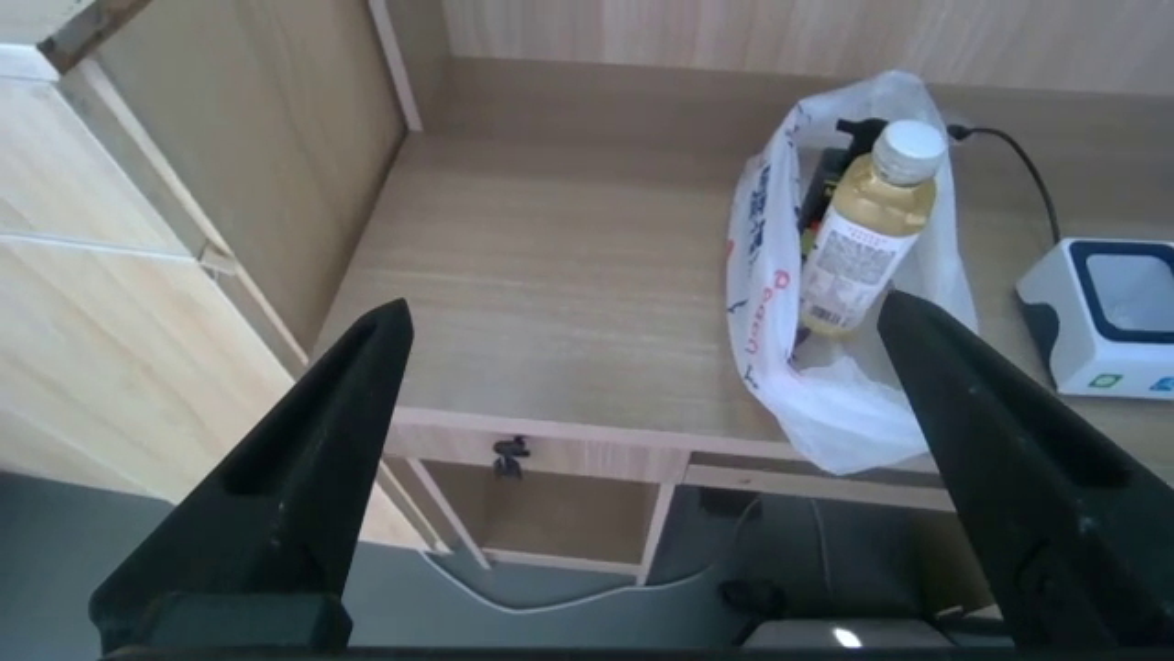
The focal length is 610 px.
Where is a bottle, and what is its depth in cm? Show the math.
Location: (886, 191)
Edges: (831, 205), (909, 249)
Size in the image = sqrt((909 - 831)**2 + (249 - 205)**2) = 90 px
Physical size ~ 5.9 cm
Depth = focal length * physical size / size in the image = 610 * 5.9 / 90 = 40.0 cm
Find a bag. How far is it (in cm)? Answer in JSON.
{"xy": [826, 384], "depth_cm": 37.8}
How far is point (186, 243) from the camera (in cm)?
40.4
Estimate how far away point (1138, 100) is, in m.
0.676
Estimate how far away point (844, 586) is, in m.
1.067
